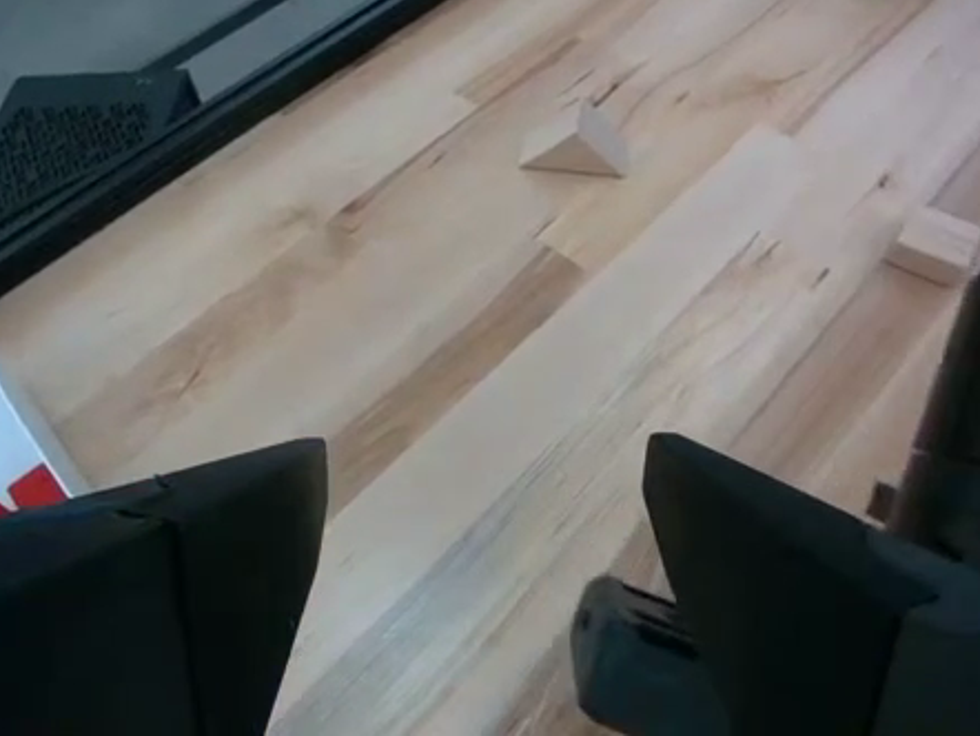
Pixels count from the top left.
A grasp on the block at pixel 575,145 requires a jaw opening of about 35 mm.
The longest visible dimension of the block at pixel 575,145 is 52 mm.
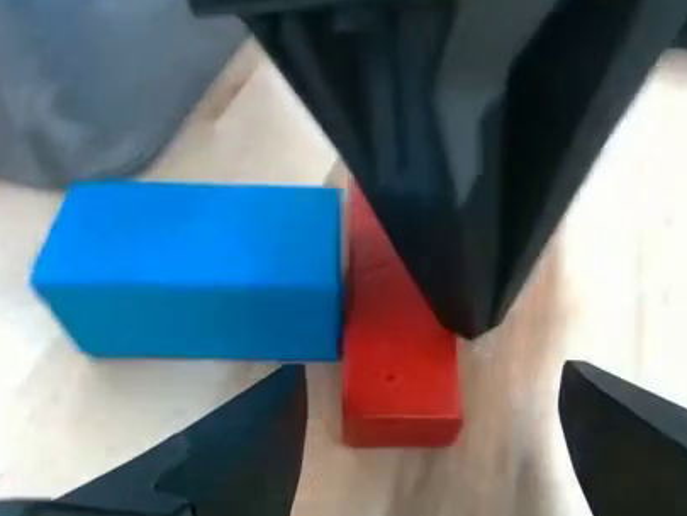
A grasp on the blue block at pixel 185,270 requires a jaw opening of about 39 mm.
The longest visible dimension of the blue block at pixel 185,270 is 60 mm.
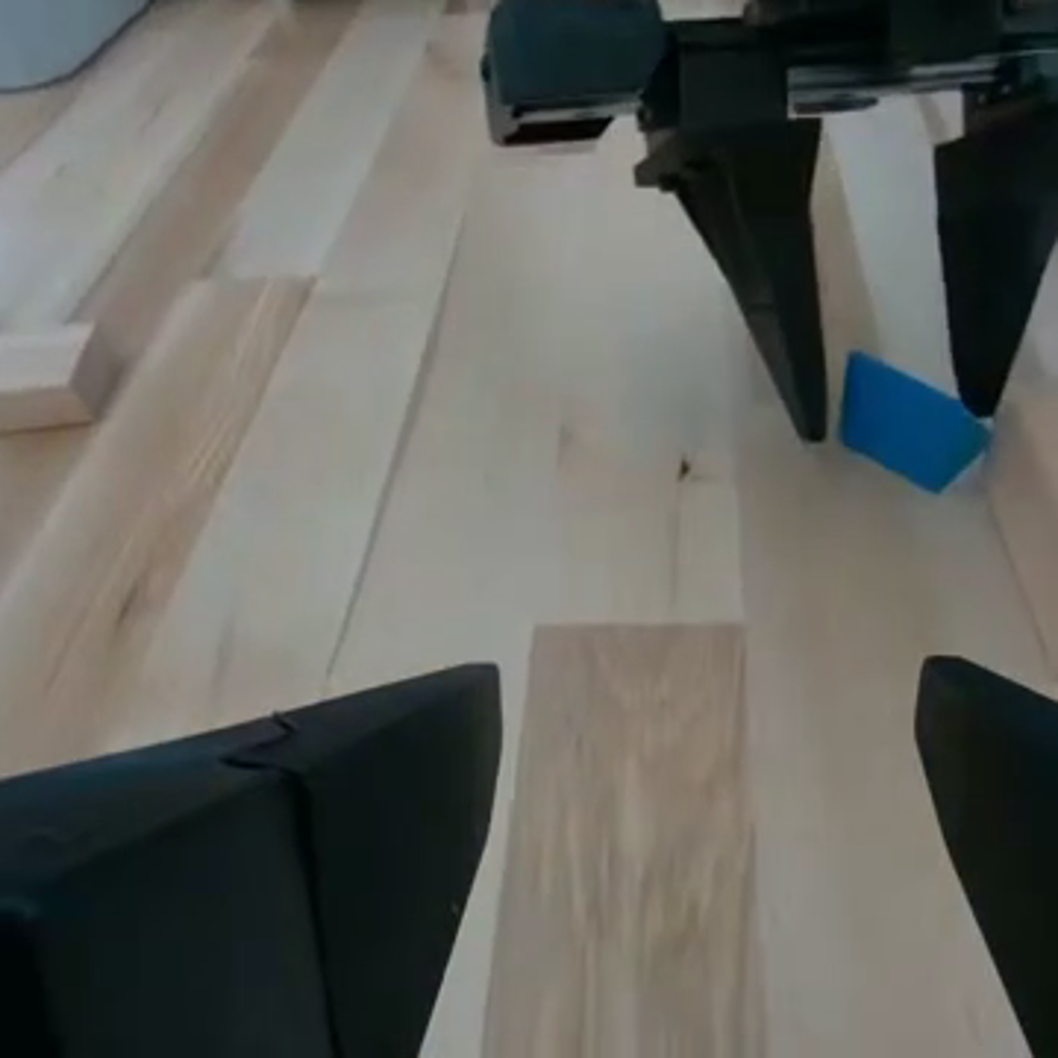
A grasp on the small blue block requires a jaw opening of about 22 mm.
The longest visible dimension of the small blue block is 34 mm.
